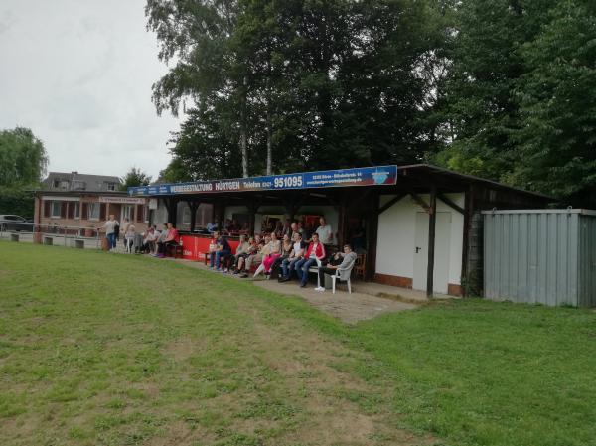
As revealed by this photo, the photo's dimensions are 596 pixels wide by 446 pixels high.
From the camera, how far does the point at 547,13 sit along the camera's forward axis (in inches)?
580

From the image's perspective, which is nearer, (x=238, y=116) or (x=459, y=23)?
(x=459, y=23)

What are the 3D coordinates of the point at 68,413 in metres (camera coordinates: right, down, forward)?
(-1.89, 1.56, 3.91)

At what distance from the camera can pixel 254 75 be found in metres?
24.5

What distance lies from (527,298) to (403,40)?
58.5 feet

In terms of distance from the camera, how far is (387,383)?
15.6 feet

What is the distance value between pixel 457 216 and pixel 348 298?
11.1 feet

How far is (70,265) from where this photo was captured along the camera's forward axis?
1301cm

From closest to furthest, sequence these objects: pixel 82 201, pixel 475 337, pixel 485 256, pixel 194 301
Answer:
pixel 475 337 → pixel 194 301 → pixel 485 256 → pixel 82 201

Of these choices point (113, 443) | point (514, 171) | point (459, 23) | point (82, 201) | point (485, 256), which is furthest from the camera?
point (82, 201)

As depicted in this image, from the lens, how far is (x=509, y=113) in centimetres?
1773

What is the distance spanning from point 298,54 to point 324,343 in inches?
807

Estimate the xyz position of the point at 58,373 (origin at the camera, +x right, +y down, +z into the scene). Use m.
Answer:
(-2.40, 1.51, 4.77)

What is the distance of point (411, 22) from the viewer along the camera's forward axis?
2378 cm

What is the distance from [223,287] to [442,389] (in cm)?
691

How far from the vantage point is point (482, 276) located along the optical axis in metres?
10.9

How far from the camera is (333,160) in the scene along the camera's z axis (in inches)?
955

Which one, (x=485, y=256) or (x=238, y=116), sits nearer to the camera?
(x=485, y=256)

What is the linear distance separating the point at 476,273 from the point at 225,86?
59.4 ft

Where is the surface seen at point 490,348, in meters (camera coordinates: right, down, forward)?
(2.51, 1.63, 6.21)

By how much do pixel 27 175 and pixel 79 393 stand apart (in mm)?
57990

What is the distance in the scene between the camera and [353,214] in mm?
13211

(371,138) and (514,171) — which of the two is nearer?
(514,171)
